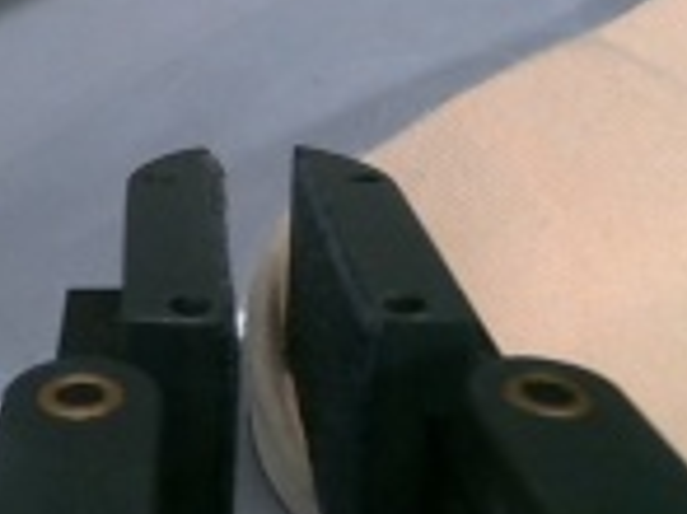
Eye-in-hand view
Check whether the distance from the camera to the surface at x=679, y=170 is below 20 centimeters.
yes

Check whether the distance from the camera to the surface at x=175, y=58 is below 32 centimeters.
yes

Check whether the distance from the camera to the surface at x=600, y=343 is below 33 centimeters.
yes

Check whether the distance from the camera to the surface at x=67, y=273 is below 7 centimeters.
no

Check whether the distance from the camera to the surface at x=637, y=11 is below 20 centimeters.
yes

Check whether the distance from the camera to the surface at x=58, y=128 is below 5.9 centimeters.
no

